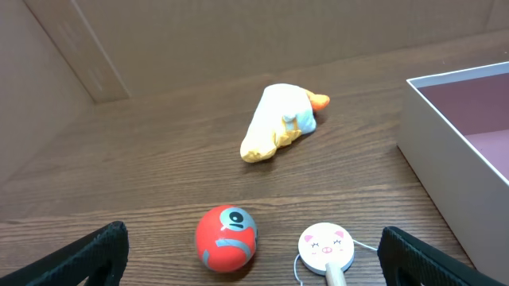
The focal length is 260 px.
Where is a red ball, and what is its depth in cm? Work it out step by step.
Position in the image: (227, 230)
Endpoints: (196, 238), (257, 238)
Apparent span = 257 − 196 = 61 px
True span ≈ 5.5 cm
Depth = focal length × true span / apparent span = 260 × 5.5 / 61 = 23.4 cm
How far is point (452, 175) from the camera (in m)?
0.214
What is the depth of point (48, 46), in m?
0.587
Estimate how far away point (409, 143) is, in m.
0.291
